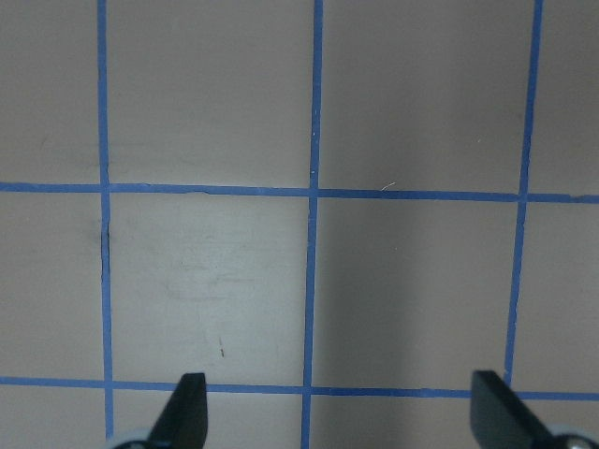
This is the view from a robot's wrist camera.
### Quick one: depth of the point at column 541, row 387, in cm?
It's roughly 52.2 centimeters from the lens.

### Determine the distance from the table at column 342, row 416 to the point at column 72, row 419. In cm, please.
It's about 33.2 centimeters.

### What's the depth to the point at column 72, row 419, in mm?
About 531 millimeters from the camera.

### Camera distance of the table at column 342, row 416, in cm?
Looks like 52.8 centimeters.

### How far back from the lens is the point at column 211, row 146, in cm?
Around 49.6 centimeters.

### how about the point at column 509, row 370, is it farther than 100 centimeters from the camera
No

